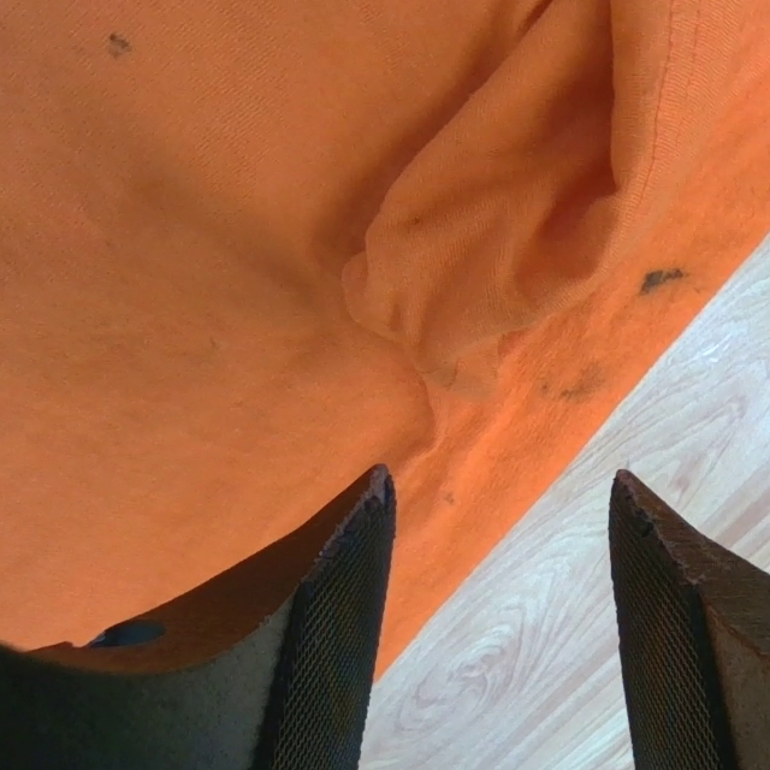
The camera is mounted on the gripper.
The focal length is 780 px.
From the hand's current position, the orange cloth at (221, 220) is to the left.
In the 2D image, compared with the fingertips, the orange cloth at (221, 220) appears higher.
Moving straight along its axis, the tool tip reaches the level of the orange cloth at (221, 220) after 4 centimeters.
